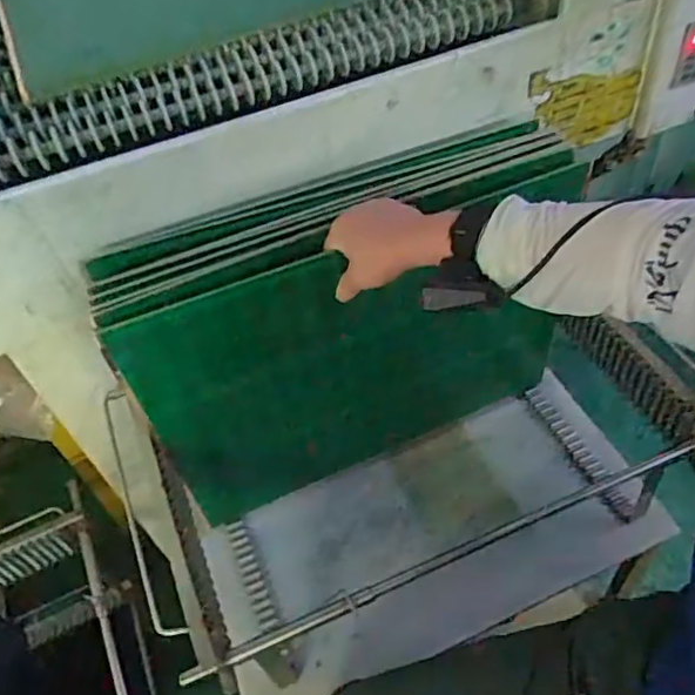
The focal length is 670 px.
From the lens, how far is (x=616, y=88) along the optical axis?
2.990 feet

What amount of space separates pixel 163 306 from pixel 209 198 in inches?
7.02

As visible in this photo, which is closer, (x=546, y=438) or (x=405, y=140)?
(x=405, y=140)

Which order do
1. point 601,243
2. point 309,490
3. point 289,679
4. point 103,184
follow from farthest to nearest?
point 309,490, point 289,679, point 103,184, point 601,243

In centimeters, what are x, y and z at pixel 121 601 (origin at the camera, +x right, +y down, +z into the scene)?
(-39.1, 44.0, 115.7)

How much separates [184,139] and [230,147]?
0.05 metres

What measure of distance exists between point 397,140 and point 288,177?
0.14 m

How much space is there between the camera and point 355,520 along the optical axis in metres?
0.96

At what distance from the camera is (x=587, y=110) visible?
92.1 centimetres

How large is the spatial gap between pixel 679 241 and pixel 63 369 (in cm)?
72.0

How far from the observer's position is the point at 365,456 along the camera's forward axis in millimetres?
997

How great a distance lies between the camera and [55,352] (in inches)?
33.31

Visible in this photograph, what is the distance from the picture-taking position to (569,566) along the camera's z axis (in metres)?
0.90

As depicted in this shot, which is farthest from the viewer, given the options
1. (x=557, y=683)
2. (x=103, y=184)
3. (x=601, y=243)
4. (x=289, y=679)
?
(x=289, y=679)

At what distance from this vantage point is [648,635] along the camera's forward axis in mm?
612

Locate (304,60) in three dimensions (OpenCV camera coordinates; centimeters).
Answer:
(-5.4, -36.0, 86.1)

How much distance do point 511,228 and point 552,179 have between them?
220 millimetres

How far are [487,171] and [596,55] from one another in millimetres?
256

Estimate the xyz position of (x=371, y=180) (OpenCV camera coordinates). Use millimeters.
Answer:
(27, -188, 765)

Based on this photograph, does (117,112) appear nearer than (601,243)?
No

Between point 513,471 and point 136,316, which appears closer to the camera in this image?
point 136,316

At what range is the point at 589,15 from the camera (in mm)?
825

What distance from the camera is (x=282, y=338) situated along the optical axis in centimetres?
76.8
